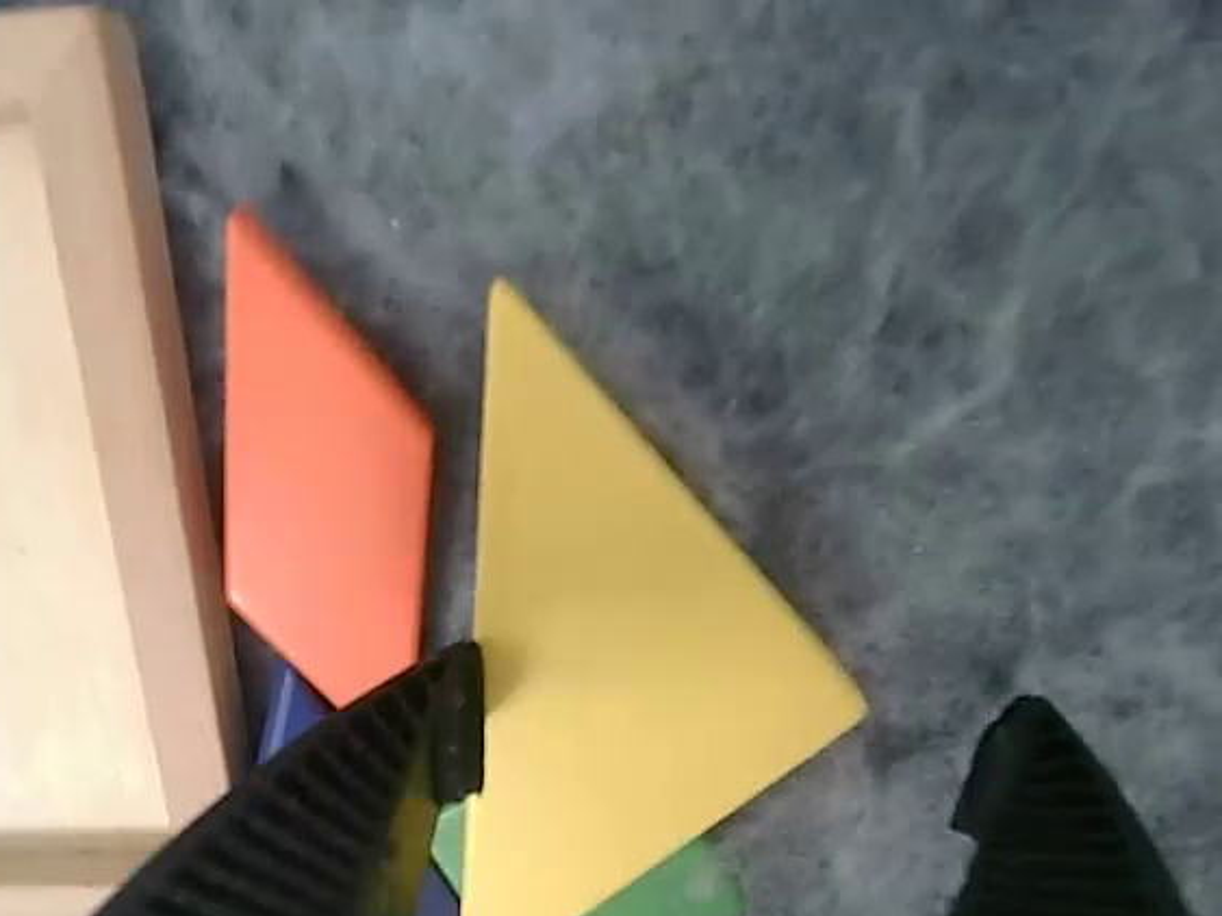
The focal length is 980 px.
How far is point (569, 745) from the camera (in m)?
0.12
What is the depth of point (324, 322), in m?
0.12
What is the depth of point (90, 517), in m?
0.13
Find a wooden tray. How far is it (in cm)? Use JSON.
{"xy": [33, 660], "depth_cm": 14.0}
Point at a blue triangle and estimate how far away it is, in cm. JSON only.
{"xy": [298, 706], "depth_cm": 12.9}
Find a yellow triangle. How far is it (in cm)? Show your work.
Pixel: (660, 684)
Endpoints: (477, 638), (829, 653)
Apparent span = sqrt((829 - 477)^2 + (653 - 638)^2) = 352 px
True span: about 4.3 cm
Depth = focal length * true span / apparent span = 980 * 4.3 / 352 = 12.0 cm
